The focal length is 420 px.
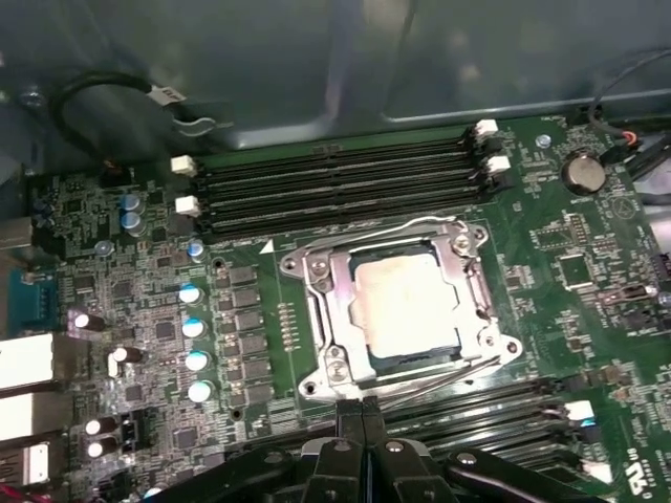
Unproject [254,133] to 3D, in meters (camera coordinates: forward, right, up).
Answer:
(0.205, -0.039, 0.060)

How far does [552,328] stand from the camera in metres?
0.20

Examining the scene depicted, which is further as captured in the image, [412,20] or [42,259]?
[42,259]

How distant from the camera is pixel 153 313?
0.18 meters

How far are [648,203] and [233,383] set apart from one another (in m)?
0.25

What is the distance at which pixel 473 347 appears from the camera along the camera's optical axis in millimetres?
185

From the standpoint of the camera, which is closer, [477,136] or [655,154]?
[477,136]

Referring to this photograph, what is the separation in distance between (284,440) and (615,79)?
22.9cm

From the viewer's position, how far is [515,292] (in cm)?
20.0

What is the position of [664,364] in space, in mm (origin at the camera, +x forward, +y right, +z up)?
(197, 158, -52)

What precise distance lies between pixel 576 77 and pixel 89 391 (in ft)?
0.88

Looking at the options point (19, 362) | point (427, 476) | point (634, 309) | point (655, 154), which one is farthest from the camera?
point (655, 154)

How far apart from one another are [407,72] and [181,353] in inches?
6.13

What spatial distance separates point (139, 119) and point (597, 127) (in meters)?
0.23

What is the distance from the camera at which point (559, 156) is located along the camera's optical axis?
0.22m

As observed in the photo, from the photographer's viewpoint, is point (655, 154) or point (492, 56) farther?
point (655, 154)

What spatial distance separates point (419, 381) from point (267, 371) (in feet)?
0.22

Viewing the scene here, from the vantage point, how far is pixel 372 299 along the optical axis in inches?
7.28

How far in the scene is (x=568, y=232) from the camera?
0.21 m

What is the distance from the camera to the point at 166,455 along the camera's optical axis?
6.59 inches

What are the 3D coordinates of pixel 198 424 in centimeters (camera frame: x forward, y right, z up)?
(17.1, -5.6, -7.0)

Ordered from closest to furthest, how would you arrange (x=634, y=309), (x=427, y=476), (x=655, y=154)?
(x=427, y=476), (x=634, y=309), (x=655, y=154)

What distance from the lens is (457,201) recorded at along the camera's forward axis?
0.677 ft
